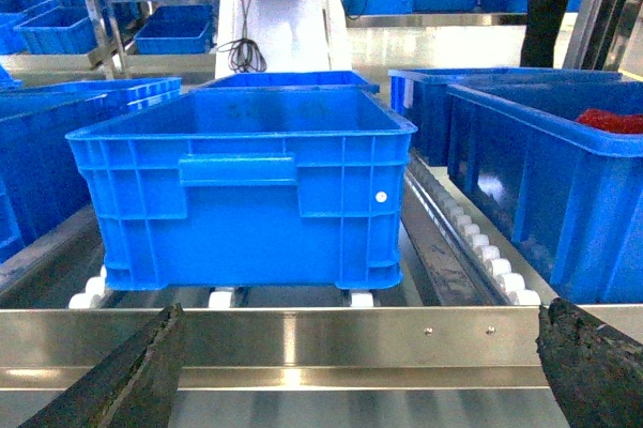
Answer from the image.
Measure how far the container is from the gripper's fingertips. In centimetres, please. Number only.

30.7

